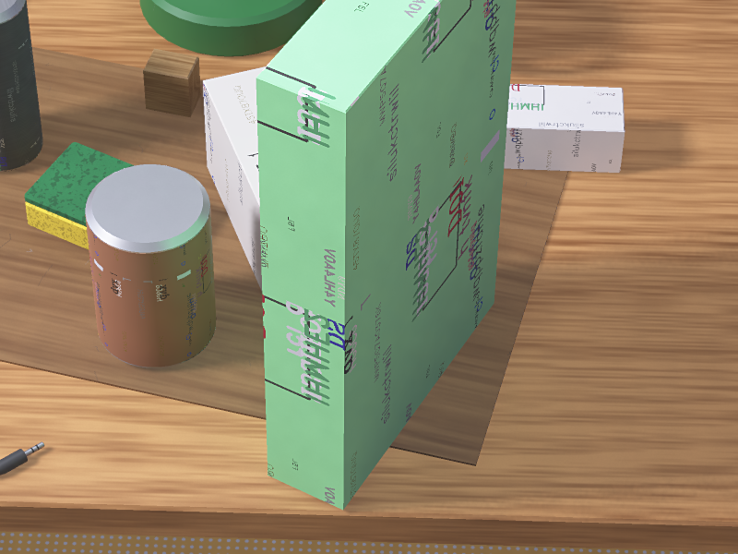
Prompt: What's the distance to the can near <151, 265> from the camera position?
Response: Roughly 4.6 feet.

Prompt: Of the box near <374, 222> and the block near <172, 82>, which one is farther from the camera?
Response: The block is farther.

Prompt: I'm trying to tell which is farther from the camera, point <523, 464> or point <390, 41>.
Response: That's point <523, 464>.

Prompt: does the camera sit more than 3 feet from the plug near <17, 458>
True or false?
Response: true

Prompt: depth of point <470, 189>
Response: Looks like 4.6 feet.

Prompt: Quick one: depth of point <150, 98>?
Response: About 5.3 feet from the camera.

